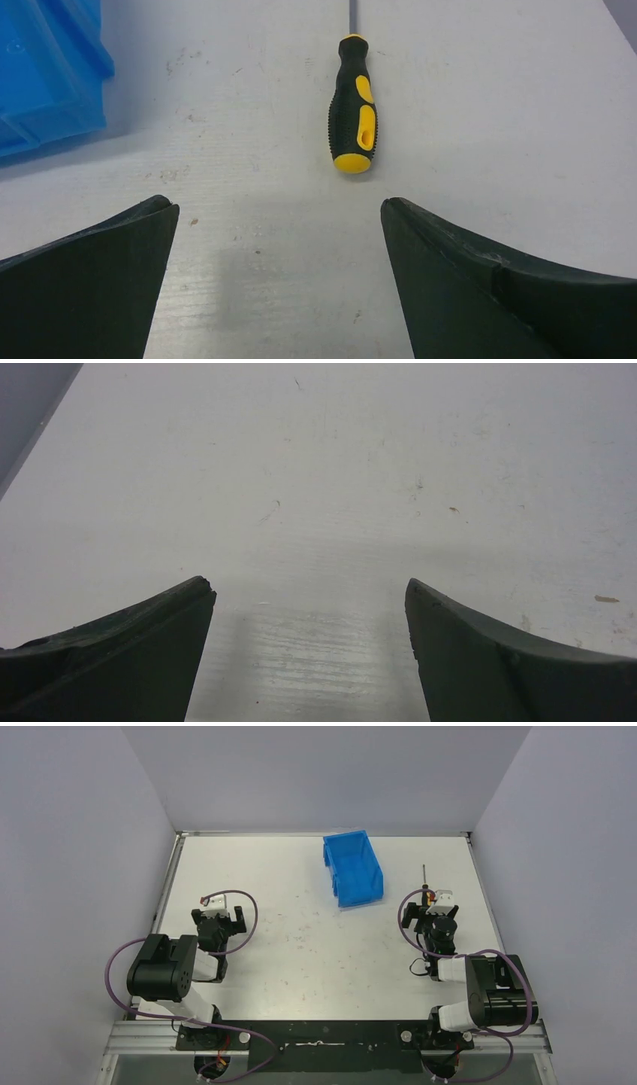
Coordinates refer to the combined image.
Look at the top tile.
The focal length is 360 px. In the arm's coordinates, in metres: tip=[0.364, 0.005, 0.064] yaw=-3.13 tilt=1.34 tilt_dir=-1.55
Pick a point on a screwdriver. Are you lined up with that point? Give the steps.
Screwdriver: at (353, 120)
Where the gripper would land, going straight down: (284, 241)
Error right in the picture ≈ 0.042 m
Error up in the picture ≈ 0.063 m
Picture right, in the arm's axes = (cos(yaw), sin(yaw)) = (cos(-3.13), sin(-3.13)) = (-1.000, -0.012)
Picture up, in the arm's axes = (-sin(yaw), cos(yaw)) = (0.012, -1.000)
Move = error right * picture right + error up * picture up = 0.042 * (-1.000, -0.012) + 0.063 * (0.012, -1.000) = (-0.041, -0.064) m
Target = tip + move = (0.364, 0.005) + (-0.041, -0.064) = (0.323, -0.059) m
Distance to move = sqrt((-0.041)^2 + (-0.064)^2) = 0.076 m
Lined up (within 0.02 m)? 0.076 >= 0.02, so no
